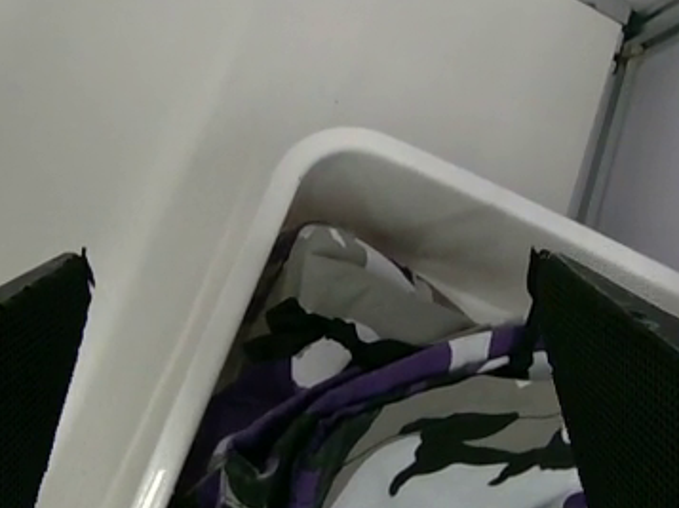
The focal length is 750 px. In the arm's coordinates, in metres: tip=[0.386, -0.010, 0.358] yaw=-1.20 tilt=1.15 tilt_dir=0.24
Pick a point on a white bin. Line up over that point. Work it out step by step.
White bin: at (438, 217)
Spot straight below the gripper: (158, 330)
Offset right in the image ~ 0.130 m
Offset up in the image ~ 0.057 m
Image right, in the arm's axes = (cos(yaw), sin(yaw)) = (cos(-1.20), sin(-1.20)) = (0.362, -0.932)
Image up, in the arm's axes = (-sin(yaw), cos(yaw)) = (0.932, 0.362)
Move = offset right * image right + offset up * image up = 0.130 * (0.362, -0.932) + 0.057 * (0.932, 0.362) = (0.100, -0.101) m
Goal = tip + move = (0.386, -0.010) + (0.100, -0.101) = (0.486, -0.111) m
Length of the move = sqrt(0.100**2 + (-0.101)**2) = 0.142 m
Already lined up (within 0.02 m)? 0.142 >= 0.02, so no
